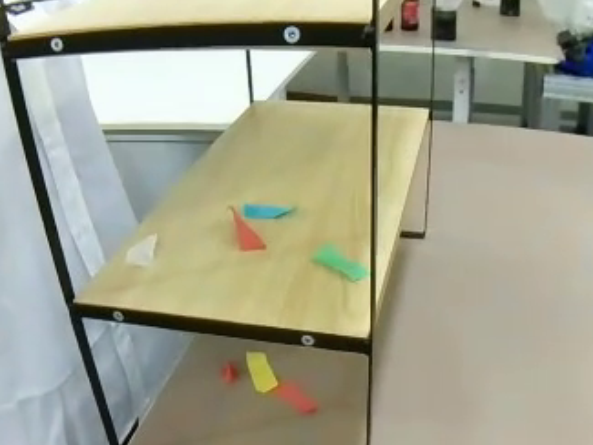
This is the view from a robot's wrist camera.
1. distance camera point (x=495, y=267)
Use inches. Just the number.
28.5
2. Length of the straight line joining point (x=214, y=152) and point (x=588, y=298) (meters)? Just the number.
0.418
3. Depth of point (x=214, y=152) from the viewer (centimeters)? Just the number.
62.8
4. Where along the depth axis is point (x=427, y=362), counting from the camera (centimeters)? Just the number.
59.3
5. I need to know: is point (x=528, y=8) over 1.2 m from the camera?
Yes.
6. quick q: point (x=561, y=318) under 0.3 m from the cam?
No.
